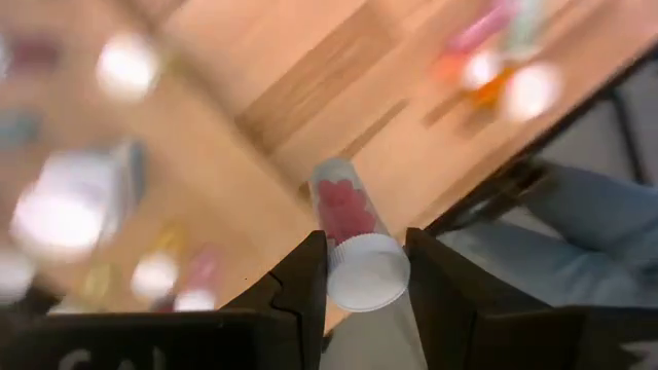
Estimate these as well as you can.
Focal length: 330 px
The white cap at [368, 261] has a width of 0.9 in.
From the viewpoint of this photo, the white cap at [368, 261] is 3.7 in away.
